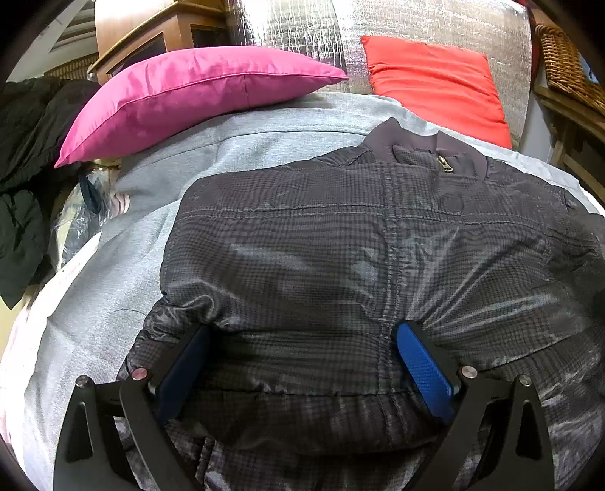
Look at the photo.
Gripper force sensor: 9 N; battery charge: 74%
what is distance of the grey sheet at 114,302 to the camera
Roughly is fine. Reply in plain English. Answer: In camera coordinates, the grey sheet at 114,302 has a depth of 6 inches.
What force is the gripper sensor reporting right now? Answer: The gripper force sensor is reporting 9 N.
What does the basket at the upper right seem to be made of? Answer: It seems to be woven from wicker or a similar natural material.
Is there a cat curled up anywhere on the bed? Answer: No, there's no cat.
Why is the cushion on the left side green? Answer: It's actually pink, not green.
